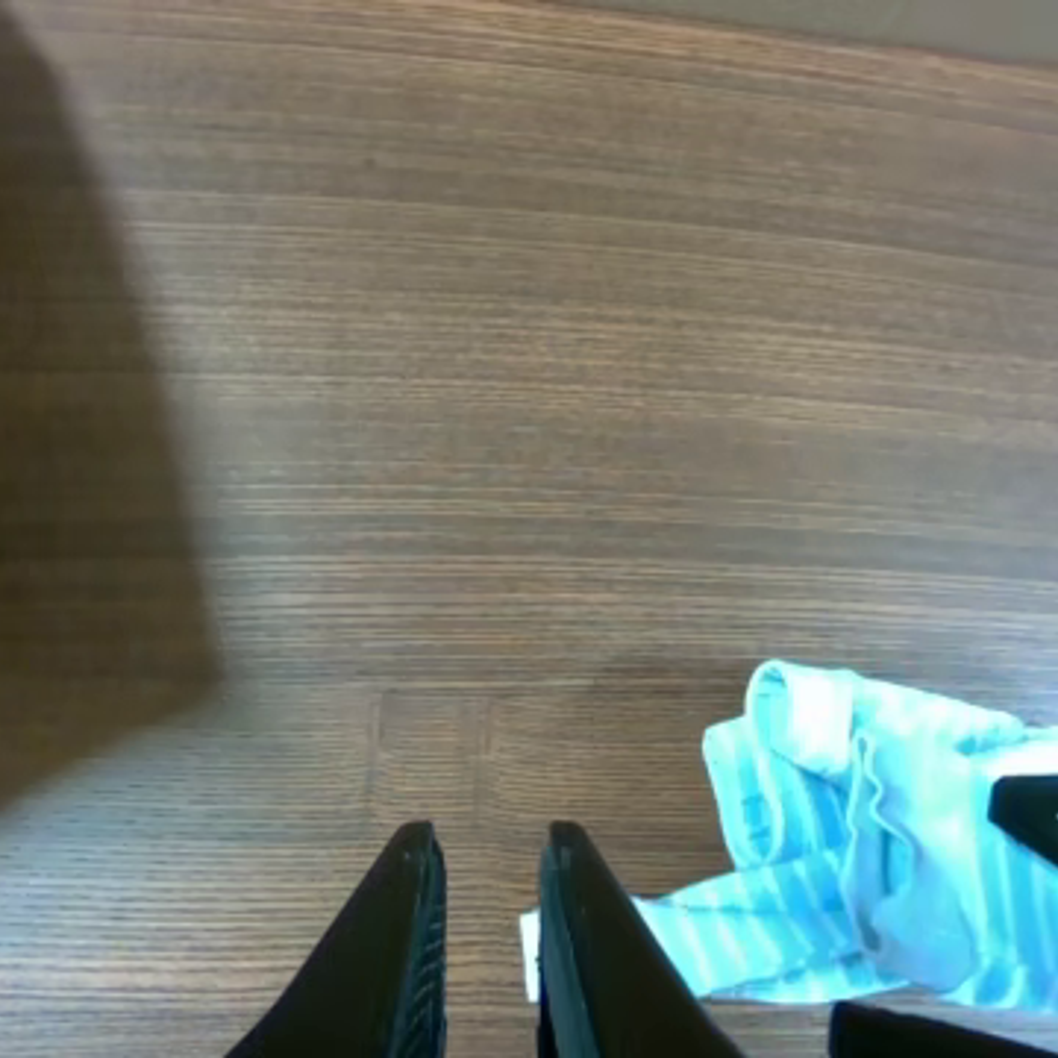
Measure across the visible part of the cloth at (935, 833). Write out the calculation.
Physical size ≈ 9.1 cm
Edge pixels: (921, 985), (949, 701)
Size in the image = √((949 − 921)² + (985 − 701)²) = 285 px
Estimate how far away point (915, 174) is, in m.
0.40
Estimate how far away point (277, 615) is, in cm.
32.6
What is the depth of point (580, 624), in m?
0.34
